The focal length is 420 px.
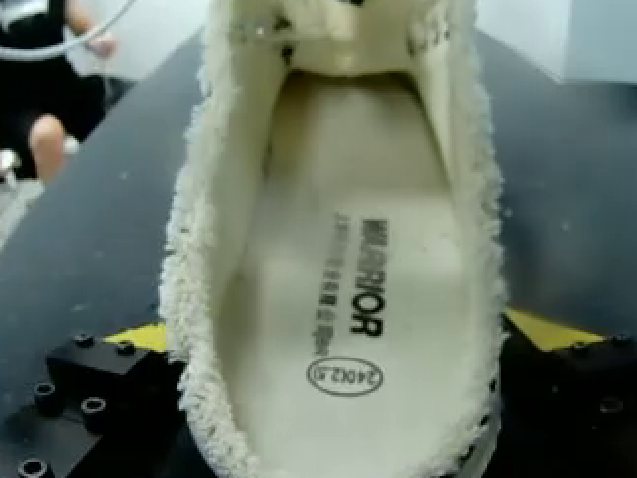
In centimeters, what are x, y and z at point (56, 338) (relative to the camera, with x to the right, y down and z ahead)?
(-10.2, 4.3, 13.8)

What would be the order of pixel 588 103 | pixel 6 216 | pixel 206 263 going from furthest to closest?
pixel 6 216
pixel 588 103
pixel 206 263

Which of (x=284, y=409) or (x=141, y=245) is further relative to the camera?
(x=141, y=245)

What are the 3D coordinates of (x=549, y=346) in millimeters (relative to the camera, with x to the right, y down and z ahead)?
(51, 27, 83)

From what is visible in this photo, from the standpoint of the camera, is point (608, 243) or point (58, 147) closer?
point (608, 243)

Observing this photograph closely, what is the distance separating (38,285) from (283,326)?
0.13 m

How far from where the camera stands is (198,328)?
0.09 meters

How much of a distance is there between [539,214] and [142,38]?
1639mm

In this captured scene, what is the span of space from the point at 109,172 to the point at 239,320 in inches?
6.87

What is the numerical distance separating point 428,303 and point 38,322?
15.1cm

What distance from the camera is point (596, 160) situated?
19.8 cm

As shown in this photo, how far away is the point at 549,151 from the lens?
212 millimetres

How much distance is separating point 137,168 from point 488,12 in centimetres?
41.5

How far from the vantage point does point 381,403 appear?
0.301ft

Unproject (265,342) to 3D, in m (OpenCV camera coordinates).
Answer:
(-0.014, 0.027, 0.107)

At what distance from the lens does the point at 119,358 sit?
8.2 centimetres

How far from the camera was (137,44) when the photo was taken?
4.620 feet

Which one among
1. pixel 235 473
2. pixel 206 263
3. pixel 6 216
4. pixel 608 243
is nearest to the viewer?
pixel 235 473

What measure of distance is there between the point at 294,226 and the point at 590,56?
1.024ft

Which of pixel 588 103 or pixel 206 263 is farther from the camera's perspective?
pixel 588 103

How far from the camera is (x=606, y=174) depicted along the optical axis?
0.19 meters

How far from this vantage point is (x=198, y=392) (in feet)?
0.28

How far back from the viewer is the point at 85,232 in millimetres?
189
